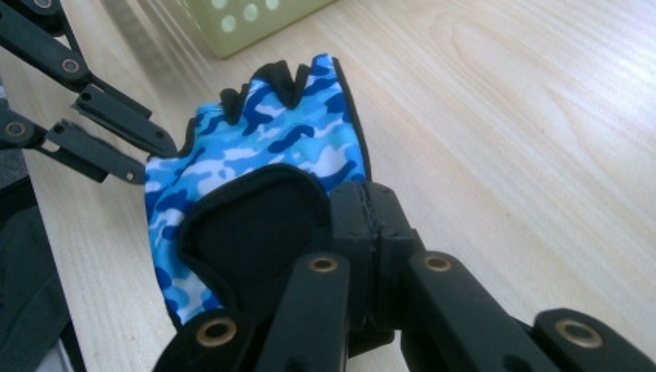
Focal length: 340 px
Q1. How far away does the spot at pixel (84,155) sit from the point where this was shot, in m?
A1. Maybe 0.128 m.

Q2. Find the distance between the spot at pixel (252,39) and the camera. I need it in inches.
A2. 8.4 in.

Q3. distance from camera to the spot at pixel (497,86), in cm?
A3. About 18.8 cm.

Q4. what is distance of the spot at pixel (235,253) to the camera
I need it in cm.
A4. It's about 9.8 cm away.

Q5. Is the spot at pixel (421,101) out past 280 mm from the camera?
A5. no

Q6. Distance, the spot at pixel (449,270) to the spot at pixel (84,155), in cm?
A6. My estimate is 13.5 cm.

